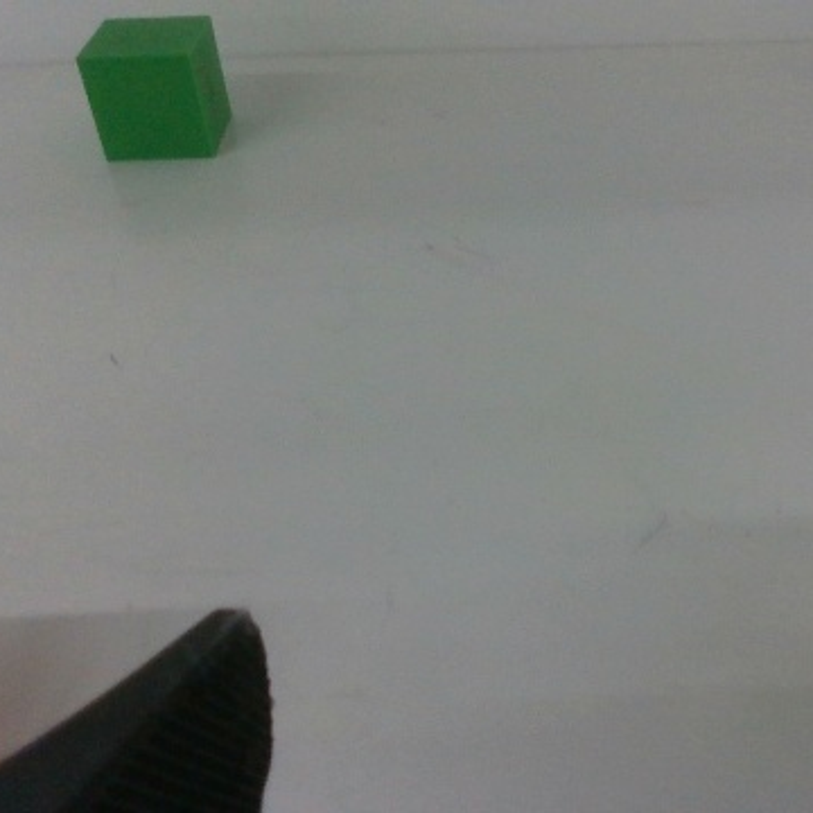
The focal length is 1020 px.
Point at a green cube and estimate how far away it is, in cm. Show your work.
Position in the image: (152, 75)
Endpoints: (87, 90), (225, 85)
Apparent span = sqrt((225 - 87)**2 + (90 - 85)**2) = 138 px
Physical span ~ 6.4 cm
Depth = focal length * physical span / apparent span = 1020 * 6.4 / 138 = 47.3 cm
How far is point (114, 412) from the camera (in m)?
0.335
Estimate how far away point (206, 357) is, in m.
0.358
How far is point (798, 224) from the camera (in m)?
0.427
